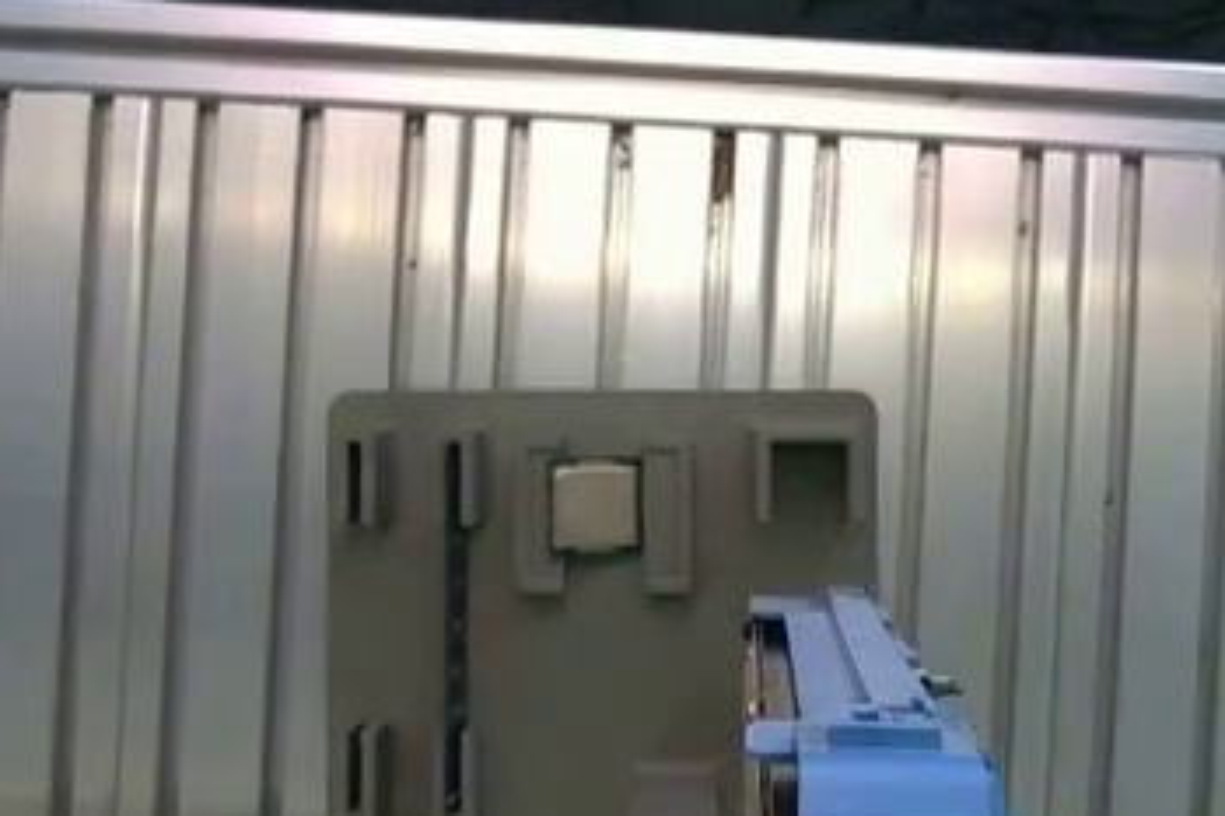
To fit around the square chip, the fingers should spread 3.2 centimeters.
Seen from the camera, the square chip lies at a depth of 51.7 centimeters.
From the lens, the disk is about 13.4 centimeters away.
